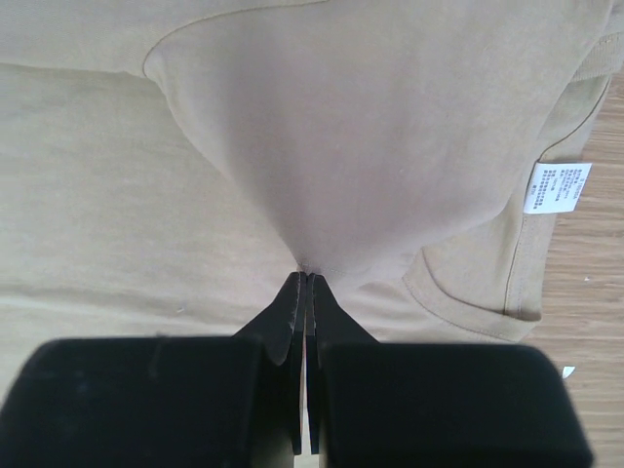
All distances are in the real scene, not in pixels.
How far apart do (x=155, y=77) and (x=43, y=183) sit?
8.8 centimetres

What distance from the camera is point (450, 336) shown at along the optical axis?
10.55 inches

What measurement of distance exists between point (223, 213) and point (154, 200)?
3.8cm

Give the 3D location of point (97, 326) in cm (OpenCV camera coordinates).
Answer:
(-14.2, 6.1, 24.9)

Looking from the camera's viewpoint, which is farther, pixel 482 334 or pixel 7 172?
pixel 482 334

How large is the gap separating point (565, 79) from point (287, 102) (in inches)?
5.33

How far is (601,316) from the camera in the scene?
0.899ft

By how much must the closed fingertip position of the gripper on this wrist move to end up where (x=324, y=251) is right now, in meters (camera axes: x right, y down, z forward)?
(0.009, -0.008, 0.072)

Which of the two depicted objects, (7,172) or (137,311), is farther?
(137,311)

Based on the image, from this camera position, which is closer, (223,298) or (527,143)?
(527,143)

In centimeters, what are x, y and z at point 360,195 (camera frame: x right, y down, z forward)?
(2.6, -2.1, 21.2)

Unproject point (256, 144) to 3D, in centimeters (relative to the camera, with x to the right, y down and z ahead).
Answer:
(-2.9, -4.6, 19.7)

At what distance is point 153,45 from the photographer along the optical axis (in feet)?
0.572

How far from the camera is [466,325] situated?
26.5 centimetres

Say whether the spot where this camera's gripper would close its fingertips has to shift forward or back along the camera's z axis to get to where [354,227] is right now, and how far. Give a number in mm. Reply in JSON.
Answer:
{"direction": "forward", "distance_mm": 70}

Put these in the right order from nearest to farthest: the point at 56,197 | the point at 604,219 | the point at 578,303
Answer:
the point at 56,197 → the point at 604,219 → the point at 578,303

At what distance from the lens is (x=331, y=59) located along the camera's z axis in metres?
0.177

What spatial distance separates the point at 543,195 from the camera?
8.60 inches

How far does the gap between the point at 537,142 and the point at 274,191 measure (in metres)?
0.146

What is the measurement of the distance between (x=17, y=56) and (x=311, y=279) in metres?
0.173

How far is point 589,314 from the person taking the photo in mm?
272

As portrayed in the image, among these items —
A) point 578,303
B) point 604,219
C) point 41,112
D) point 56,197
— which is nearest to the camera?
point 41,112

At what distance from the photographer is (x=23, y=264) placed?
22.5 centimetres

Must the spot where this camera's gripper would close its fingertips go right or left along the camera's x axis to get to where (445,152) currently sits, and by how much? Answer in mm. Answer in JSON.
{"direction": "right", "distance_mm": 72}

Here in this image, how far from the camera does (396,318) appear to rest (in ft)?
0.856

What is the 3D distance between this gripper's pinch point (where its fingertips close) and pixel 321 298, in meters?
0.039

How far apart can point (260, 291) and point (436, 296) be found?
4.57 inches
